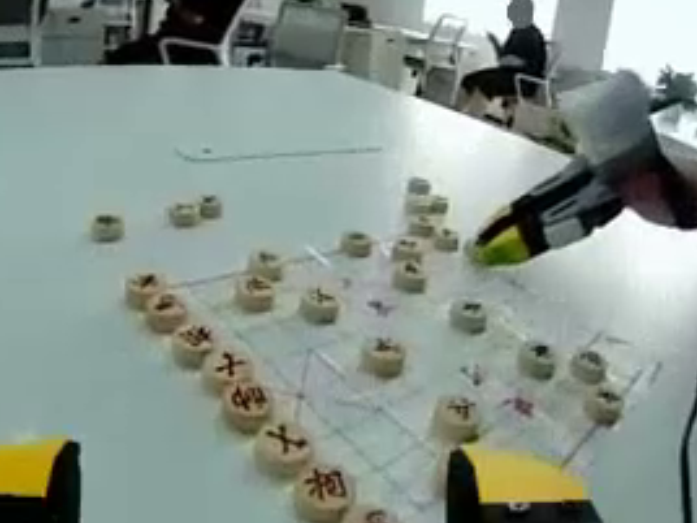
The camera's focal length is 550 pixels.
**Question:** depth from camera for the surface at (198, 225)
Roughly is fine.
**Answer:** It's roughly 439 mm from the lens.

**Question:** depth from camera for the surface at (370, 295)
Roughly is fine.
**Answer:** It's roughly 395 mm from the lens.

**Question:** depth from camera for the surface at (144, 40)
Roughly is fine.
**Answer:** It's roughly 2361 mm from the lens.

**Question:** depth from camera for the surface at (214, 402)
Roughly is fine.
**Answer:** It's roughly 267 mm from the lens.

**Question:** depth from camera for the surface at (464, 196)
Roughly is fine.
**Answer:** It's roughly 644 mm from the lens.

**Question:** depth from camera for the surface at (695, 269)
Roughly is fine.
**Answer:** It's roughly 585 mm from the lens.

**Question:** What's the camera's distance to the surface at (162, 480)? Roughly is fine.
**Answer:** I'd estimate 215 mm.

**Question:** How far are the surface at (370, 295) and the surface at (162, 480) from each other? Roughly is fine.
**Answer:** The distance is about 215 mm.

